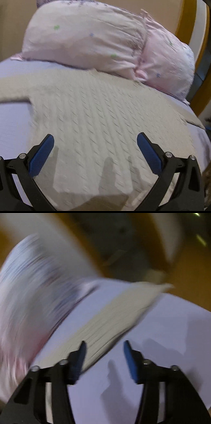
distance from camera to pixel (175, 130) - 9.9 in.
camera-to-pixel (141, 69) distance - 16.7 in.
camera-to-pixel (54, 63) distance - 12.0 in.
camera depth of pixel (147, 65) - 16.2 in.
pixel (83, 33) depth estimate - 10.8 in.
